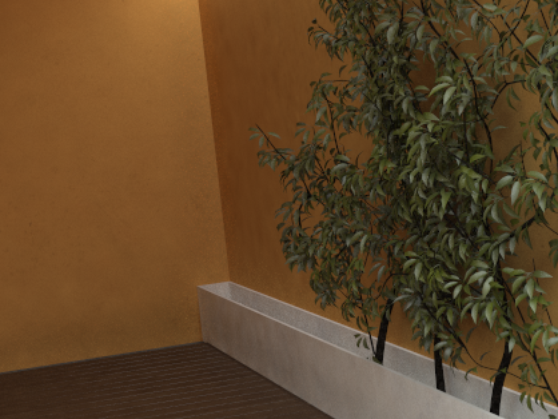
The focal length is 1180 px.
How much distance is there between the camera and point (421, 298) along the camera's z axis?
4.86 m

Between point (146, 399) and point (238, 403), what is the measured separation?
608 mm

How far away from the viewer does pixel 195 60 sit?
27.7 ft

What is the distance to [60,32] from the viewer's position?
26.7 feet

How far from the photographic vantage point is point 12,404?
708 cm

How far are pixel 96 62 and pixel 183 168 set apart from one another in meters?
0.99

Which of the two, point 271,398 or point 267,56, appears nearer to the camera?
point 271,398

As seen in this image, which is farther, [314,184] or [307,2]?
[307,2]

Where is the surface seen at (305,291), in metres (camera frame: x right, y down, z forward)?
(0.15, 0.48, 7.13)

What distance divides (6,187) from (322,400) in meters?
2.95

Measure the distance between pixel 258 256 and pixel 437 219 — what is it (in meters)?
3.34

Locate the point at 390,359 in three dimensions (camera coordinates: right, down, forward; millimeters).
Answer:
(540, 739, 6013)

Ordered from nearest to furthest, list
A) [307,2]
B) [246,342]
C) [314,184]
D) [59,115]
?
[314,184], [307,2], [246,342], [59,115]

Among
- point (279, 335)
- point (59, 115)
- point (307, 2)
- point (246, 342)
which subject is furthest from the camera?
point (59, 115)

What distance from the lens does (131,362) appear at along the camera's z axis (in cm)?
800

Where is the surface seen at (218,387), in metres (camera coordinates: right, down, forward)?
(-0.36, 1.05, 7.07)

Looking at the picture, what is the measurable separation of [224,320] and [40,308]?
1318 millimetres

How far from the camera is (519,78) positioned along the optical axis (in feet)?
13.7

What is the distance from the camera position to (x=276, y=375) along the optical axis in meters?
7.03

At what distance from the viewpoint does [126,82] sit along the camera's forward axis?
8.30 metres

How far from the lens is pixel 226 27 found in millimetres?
7891

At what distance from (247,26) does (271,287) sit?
1.68 m

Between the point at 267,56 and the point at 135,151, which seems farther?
the point at 135,151
